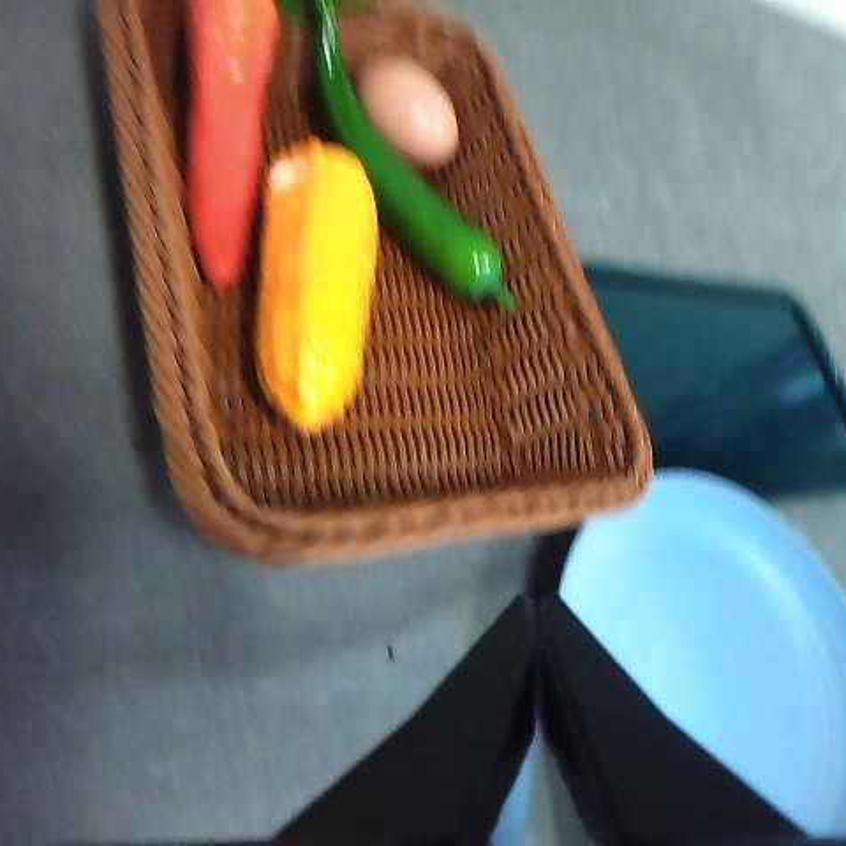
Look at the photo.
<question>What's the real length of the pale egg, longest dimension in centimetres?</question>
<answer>That's around 6.5 cm.</answer>
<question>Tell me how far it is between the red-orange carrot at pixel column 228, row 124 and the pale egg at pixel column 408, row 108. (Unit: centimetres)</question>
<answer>I'd say 10.1 cm.</answer>
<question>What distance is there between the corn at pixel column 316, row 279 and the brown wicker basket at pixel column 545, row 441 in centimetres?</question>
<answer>Best guess: 12.7 cm.</answer>
